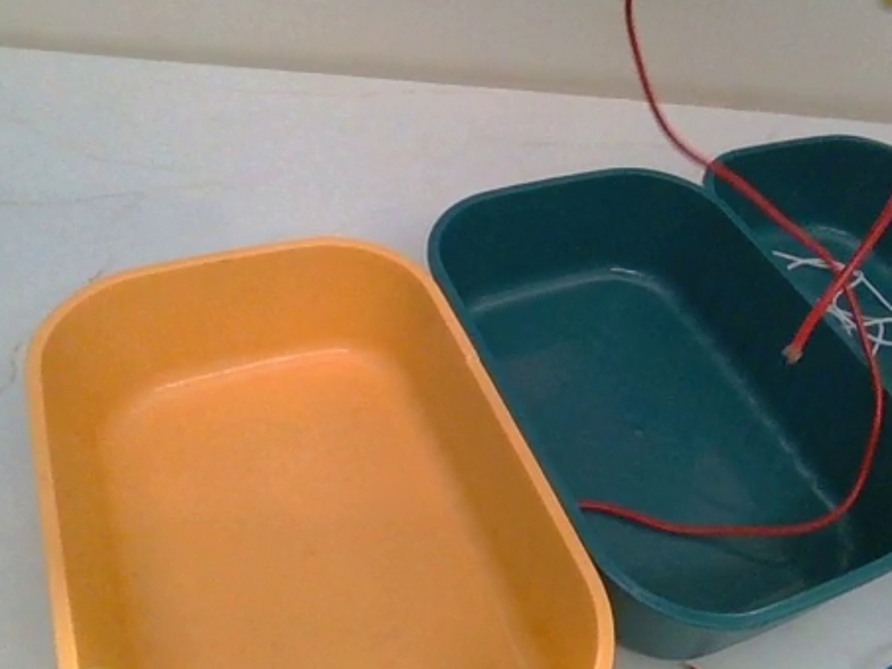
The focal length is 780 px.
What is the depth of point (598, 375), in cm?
40.4
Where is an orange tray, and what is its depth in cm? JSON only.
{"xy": [275, 259], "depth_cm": 34.2}
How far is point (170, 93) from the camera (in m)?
0.515
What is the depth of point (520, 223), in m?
0.403
